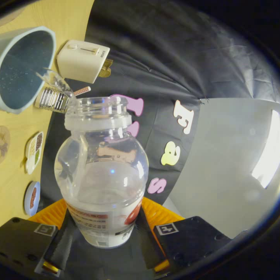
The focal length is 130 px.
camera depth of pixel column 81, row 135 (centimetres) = 7.0
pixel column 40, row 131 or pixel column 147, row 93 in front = pixel column 40, row 131
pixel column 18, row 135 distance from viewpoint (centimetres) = 20.0
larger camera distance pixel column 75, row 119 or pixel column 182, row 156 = pixel column 182, row 156
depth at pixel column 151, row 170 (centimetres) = 114.2
